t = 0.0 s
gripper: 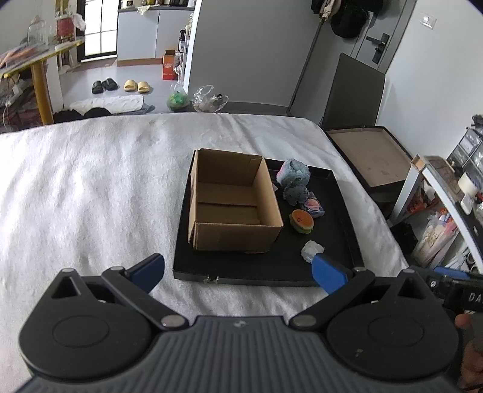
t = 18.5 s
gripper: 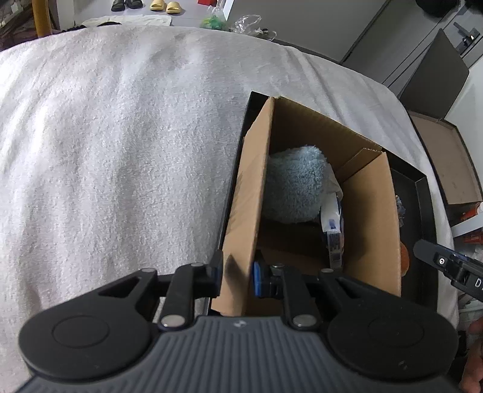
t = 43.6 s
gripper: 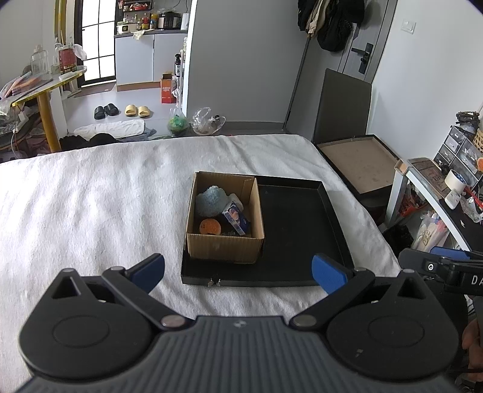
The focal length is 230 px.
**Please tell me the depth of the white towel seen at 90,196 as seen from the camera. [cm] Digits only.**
56.1

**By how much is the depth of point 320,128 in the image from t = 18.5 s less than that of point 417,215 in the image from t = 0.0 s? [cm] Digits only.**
62.9

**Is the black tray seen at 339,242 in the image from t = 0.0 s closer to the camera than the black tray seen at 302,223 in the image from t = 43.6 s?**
yep

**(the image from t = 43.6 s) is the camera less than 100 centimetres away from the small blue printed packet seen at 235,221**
yep

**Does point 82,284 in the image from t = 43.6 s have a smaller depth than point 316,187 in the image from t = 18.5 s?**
yep

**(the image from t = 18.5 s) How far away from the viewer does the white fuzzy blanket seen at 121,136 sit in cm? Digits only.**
24.4

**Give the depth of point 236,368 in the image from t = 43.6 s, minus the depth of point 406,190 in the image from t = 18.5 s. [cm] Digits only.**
-31.5

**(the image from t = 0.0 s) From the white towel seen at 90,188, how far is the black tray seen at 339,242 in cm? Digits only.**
61.5

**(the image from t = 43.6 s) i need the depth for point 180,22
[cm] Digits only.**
202.3

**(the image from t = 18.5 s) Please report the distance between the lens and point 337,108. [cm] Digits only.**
39.5

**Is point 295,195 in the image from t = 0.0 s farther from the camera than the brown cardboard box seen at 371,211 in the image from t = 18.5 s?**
yep

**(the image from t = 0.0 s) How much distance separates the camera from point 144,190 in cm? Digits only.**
48.8

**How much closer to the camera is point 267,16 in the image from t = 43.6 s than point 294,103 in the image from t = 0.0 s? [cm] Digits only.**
58.9

